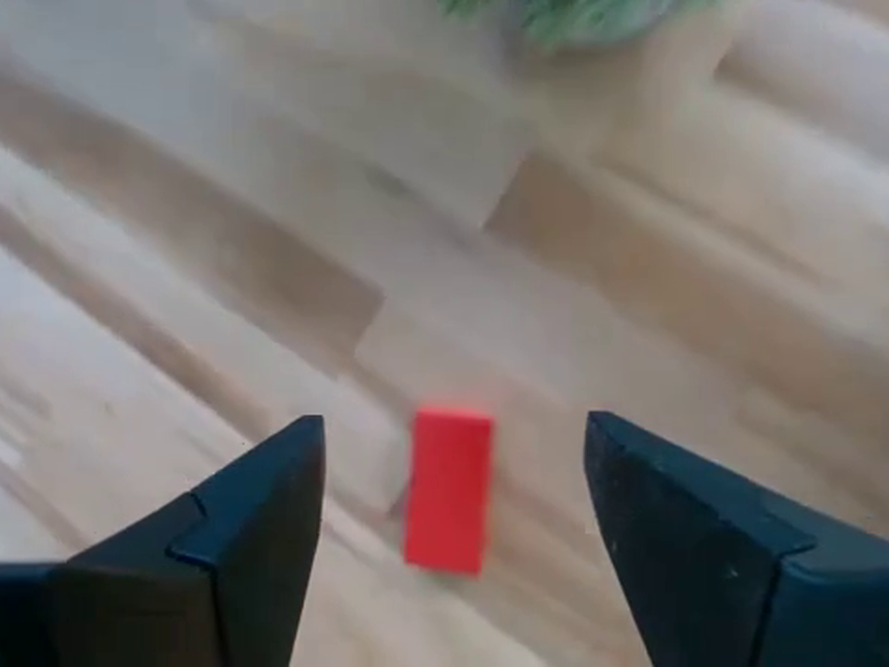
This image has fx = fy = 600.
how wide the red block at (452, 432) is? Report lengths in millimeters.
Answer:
30
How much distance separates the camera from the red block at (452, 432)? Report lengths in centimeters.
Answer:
23
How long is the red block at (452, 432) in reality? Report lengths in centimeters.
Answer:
6
